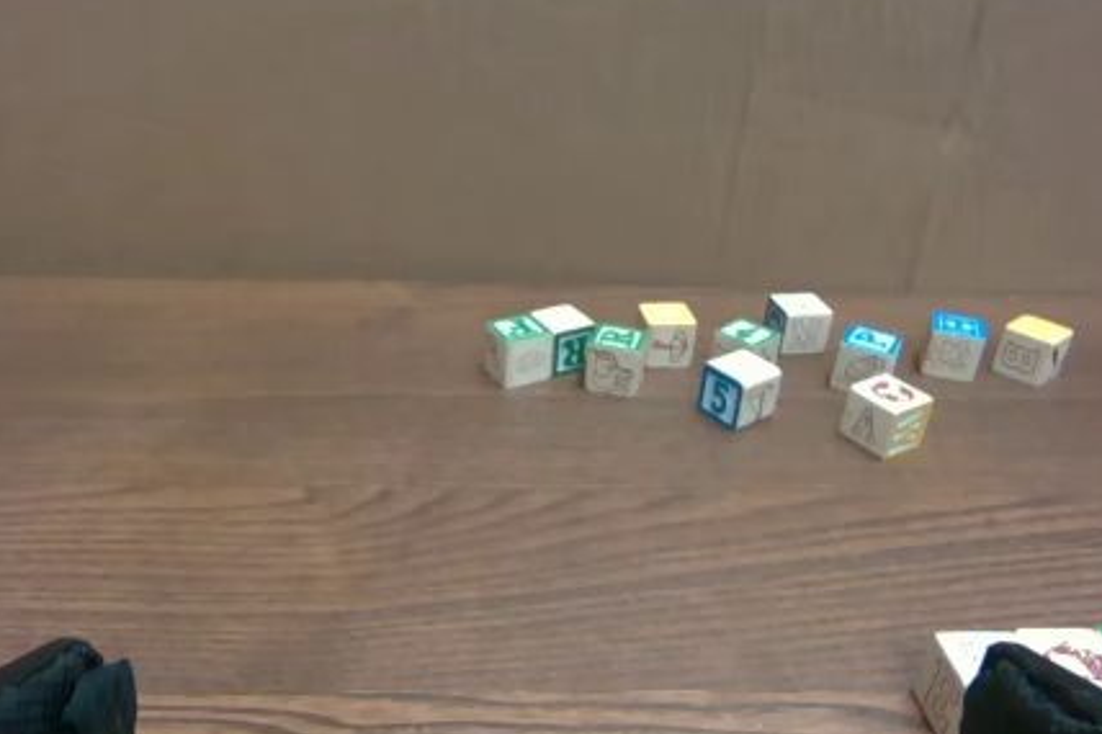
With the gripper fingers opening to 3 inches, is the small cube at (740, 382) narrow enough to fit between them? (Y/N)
Y
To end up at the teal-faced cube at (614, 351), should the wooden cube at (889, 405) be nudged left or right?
left
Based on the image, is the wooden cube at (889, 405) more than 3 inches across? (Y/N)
N
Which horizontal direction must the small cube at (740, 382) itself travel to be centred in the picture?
left
